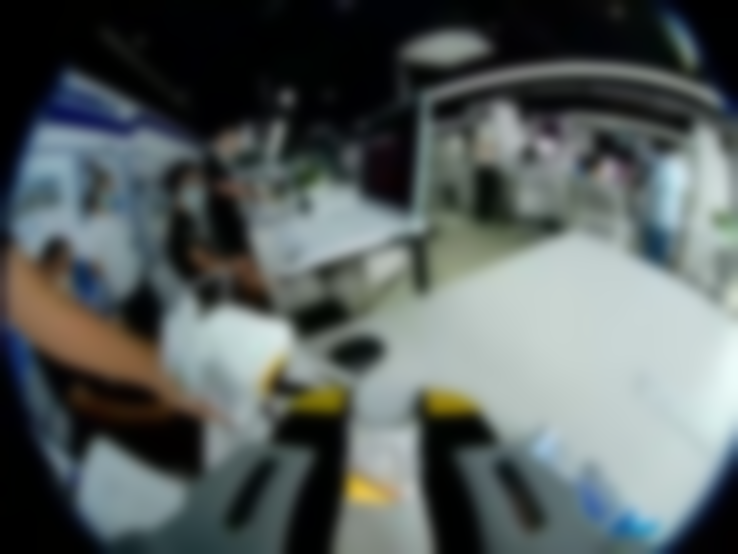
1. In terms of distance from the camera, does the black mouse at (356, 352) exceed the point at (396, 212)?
No
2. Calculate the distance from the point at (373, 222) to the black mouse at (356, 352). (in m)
Close to 0.26 m.
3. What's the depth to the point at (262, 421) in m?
0.13 m from the camera.
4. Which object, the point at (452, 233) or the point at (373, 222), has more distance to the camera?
The farther one is the point at (452, 233).
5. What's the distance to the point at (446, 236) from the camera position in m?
That's 2.98 m.
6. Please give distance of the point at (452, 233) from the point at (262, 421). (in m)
3.16 m or so.
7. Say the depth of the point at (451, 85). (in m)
That's 3.47 m.
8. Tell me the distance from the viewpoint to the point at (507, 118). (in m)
Roughly 3.38 m.
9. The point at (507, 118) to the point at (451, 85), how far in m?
1.25 m
